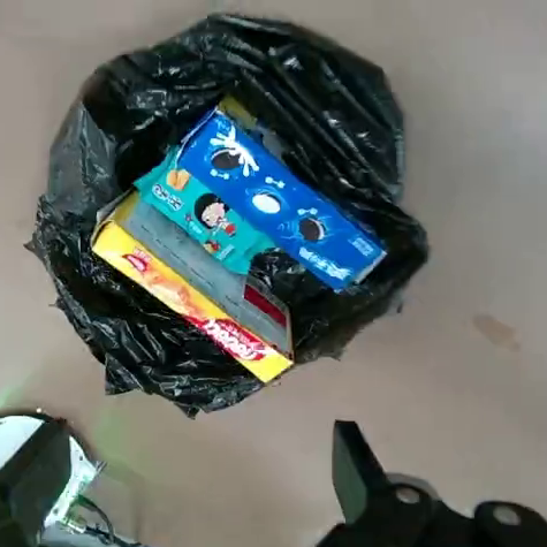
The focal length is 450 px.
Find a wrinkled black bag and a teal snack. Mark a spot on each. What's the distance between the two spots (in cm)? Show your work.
Wrinkled black bag: at (321, 97), depth ≈ 32.6 cm
Teal snack: at (168, 187), depth ≈ 37.6 cm
Offset in the image plane ≈ 13.1 cm
Depth offset = 37.6 - 32.6 = 5.0 cm
Straight-line distance = sqrt(offset in the image plane^2 + depth offset^2) = sqrt(13.1^2 + 5.0^2) = 14.0 cm
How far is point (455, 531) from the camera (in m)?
0.09
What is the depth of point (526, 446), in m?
0.55
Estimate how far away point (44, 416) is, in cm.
63.2
